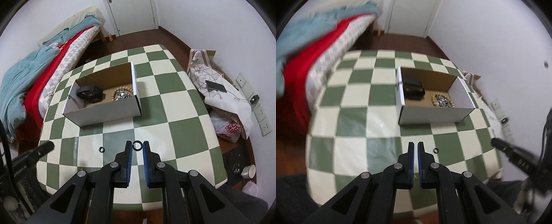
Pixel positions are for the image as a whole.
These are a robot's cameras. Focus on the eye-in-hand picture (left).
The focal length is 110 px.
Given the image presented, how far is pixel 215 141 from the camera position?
0.182 meters

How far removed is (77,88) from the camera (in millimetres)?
272

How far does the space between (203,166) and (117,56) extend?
1.612 feet

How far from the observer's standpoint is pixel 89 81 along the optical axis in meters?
0.277

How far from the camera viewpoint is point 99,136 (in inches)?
9.51

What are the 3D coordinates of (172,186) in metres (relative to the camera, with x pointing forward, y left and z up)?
(0.050, -0.021, -0.041)

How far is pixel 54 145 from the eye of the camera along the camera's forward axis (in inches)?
9.97

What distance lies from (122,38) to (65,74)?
5.889 ft

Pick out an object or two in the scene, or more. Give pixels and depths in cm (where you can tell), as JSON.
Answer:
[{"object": "phone", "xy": [216, 86], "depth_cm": 52.1}, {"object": "black wristband", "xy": [90, 93], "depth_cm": 26.7}, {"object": "white cardboard box", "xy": [110, 110], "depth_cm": 21.6}, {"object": "black ring", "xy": [137, 145]}, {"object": "cup", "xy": [249, 170]}, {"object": "wooden bead bracelet", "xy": [123, 88]}]

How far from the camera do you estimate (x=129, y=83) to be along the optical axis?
0.303m

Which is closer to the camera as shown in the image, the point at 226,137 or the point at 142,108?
the point at 142,108

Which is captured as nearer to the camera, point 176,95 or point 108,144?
point 108,144

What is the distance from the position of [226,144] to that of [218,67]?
0.591m

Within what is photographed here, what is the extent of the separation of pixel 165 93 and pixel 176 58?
106.5 centimetres

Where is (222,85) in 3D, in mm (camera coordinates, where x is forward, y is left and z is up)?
(520, -573, 210)

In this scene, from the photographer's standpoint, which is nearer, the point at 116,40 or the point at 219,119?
the point at 219,119

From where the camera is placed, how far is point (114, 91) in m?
0.289

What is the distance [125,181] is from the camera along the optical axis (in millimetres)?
61
